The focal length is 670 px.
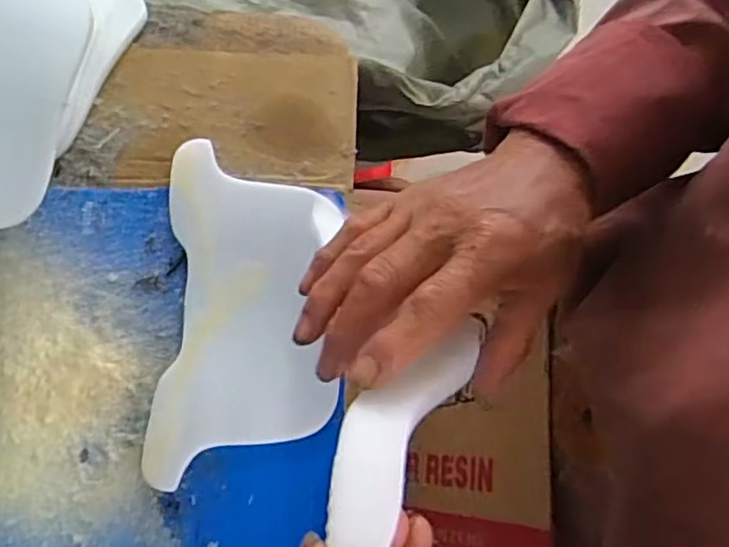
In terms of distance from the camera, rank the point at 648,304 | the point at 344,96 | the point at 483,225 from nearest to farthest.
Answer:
1. the point at 483,225
2. the point at 648,304
3. the point at 344,96

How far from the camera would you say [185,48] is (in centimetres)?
56.4

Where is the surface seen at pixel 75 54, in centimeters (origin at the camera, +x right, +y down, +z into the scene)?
(-21.3, -16.2, 47.5)

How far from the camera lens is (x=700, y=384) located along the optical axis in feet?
1.001

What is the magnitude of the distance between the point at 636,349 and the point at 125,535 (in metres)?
0.362

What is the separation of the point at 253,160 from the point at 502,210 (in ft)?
0.940

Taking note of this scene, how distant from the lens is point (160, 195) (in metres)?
0.524

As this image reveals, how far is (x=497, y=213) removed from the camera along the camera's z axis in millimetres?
305

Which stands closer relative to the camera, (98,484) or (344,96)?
(98,484)

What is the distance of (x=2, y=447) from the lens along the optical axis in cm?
47.4

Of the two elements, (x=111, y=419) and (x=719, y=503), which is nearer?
(x=719, y=503)

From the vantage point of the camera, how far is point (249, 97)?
55.8cm

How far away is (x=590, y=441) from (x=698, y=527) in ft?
0.390

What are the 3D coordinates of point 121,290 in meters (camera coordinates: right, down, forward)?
(-0.188, 0.013, 0.506)

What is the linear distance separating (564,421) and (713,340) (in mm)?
171

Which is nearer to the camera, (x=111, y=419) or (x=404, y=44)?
(x=111, y=419)

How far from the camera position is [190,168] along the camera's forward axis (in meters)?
0.515

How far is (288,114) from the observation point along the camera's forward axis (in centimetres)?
56.0

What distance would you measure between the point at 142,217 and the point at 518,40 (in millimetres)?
460

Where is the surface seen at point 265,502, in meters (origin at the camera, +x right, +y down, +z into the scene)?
(-0.071, 0.164, 0.480)

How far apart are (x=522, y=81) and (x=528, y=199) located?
0.425 metres

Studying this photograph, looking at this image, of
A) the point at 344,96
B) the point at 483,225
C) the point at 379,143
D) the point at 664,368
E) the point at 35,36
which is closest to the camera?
the point at 483,225

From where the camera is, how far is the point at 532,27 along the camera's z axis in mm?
743
